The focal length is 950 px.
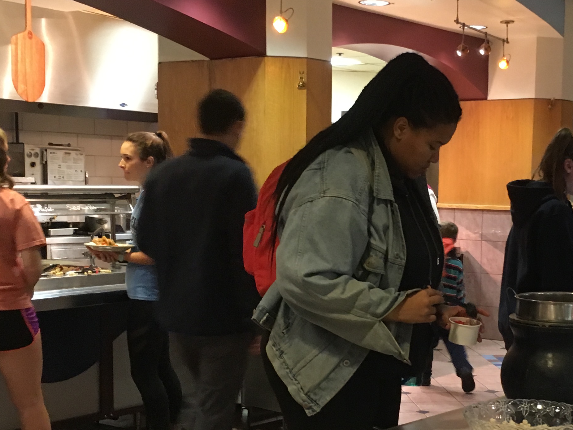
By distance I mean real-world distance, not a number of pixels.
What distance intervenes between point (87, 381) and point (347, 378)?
320 centimetres

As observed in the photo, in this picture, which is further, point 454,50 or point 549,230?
point 454,50

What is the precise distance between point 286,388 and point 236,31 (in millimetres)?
4718

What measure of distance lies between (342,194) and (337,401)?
49cm

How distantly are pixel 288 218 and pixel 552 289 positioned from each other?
183cm

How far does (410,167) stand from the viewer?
2231mm

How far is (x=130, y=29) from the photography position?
9.38 meters

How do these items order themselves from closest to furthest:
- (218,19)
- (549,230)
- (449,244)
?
(549,230) < (218,19) < (449,244)

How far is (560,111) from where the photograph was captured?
883 cm

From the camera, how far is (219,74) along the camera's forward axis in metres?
7.11

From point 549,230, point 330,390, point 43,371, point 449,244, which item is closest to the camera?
point 330,390

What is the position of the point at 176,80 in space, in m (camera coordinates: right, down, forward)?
(-0.81, -1.00, 7.44)

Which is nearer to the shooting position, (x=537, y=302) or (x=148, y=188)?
(x=537, y=302)

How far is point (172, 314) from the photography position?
12.4 ft

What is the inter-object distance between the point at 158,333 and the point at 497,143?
5229 millimetres

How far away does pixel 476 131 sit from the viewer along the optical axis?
9.20 m

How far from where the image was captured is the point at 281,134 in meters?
6.73

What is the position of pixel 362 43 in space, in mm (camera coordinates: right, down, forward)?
(684, -1510, 8533)

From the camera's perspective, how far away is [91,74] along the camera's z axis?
30.0 ft

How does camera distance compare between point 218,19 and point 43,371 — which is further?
point 218,19

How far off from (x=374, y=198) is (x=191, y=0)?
14.6 feet

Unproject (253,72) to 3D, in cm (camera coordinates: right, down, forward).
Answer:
(-22, -99, 682)

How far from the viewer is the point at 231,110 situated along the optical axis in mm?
3858
